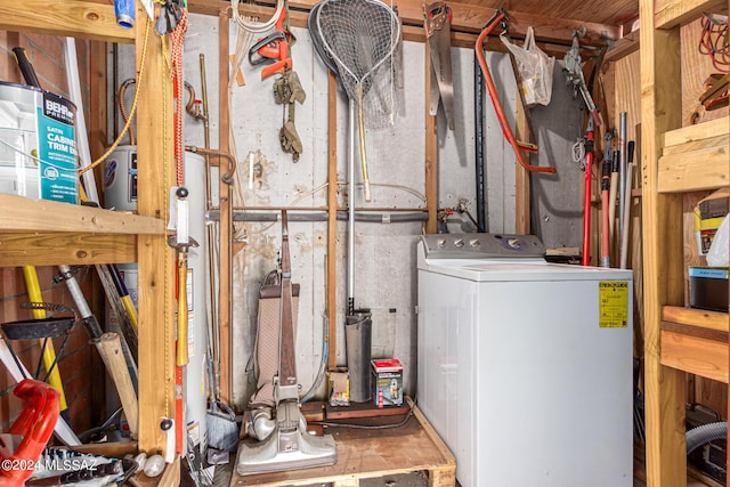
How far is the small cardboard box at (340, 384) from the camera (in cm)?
198.0
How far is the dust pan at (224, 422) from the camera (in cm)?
178.0
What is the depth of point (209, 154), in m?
1.956
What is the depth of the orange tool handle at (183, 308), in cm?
103.7
